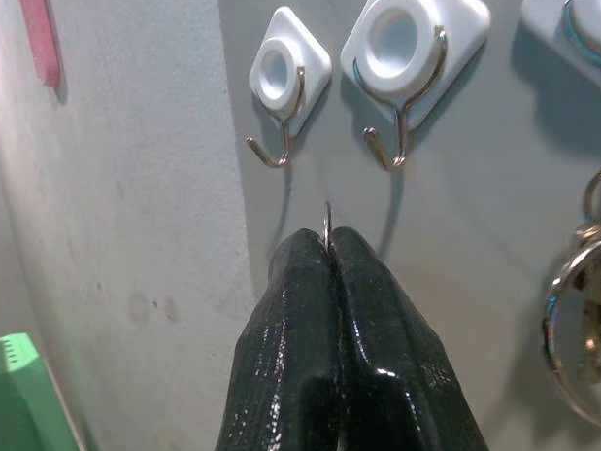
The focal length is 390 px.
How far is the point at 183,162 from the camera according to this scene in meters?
0.281

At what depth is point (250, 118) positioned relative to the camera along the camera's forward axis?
0.203 m

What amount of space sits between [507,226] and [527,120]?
29 mm

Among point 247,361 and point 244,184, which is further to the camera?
point 244,184

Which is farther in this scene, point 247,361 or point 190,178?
point 190,178

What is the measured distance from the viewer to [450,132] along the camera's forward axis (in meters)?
0.118

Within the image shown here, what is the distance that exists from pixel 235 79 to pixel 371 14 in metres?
0.100

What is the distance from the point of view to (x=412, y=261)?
0.138 meters

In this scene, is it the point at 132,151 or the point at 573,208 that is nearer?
the point at 573,208

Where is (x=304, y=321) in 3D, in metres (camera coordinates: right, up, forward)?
(0.001, -0.015, 0.063)

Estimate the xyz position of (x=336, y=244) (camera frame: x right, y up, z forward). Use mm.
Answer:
(8, -4, 90)

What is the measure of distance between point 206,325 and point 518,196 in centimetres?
25.3

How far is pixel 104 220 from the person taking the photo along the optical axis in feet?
1.674

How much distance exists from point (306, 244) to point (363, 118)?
75 mm

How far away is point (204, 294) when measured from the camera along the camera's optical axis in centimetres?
29.6

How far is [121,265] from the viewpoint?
18.84 inches

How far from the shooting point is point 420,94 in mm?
120
